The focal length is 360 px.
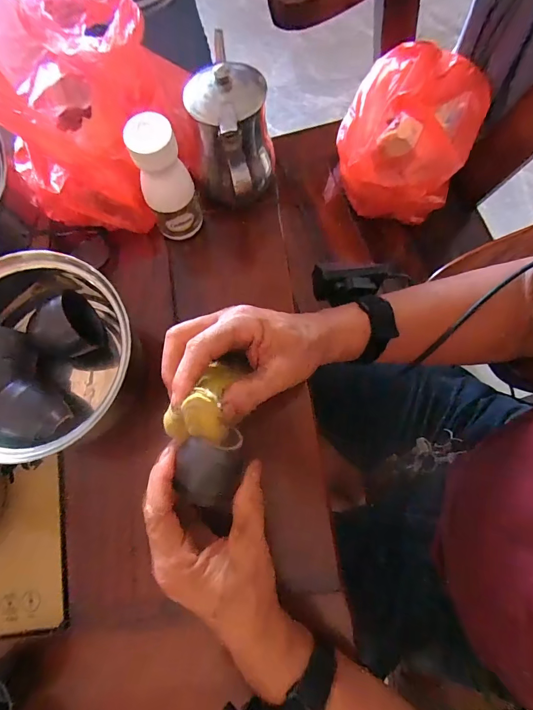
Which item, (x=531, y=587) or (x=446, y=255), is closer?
(x=531, y=587)

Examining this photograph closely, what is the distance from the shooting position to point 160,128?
31.7cm

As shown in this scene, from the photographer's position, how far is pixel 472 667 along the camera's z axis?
0.408 metres

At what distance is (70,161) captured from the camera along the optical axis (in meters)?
0.343

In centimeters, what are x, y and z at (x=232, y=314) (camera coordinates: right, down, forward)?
(-2.6, -2.8, 28.4)

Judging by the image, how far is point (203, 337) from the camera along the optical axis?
26.7 cm

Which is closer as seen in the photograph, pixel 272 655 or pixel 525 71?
pixel 272 655

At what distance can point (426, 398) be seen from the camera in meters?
0.525

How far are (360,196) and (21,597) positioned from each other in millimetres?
749

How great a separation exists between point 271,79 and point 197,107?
117.9cm

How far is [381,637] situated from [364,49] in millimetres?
1460

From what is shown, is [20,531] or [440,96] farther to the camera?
[440,96]

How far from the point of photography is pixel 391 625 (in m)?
0.438

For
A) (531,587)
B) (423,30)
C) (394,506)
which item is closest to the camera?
(531,587)

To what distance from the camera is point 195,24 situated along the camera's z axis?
2.830 feet

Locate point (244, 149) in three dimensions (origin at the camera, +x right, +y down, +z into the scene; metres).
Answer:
(-0.021, -0.184, 0.353)

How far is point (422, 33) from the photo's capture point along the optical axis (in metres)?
1.301

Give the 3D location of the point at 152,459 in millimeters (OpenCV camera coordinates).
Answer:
(-129, 121, 396)

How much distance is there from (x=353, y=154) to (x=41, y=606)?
2.447ft

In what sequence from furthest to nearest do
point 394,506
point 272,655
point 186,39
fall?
1. point 186,39
2. point 394,506
3. point 272,655

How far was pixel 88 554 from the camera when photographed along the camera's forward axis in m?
0.312

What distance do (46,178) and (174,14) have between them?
27.67 inches

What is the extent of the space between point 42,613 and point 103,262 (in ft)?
1.144
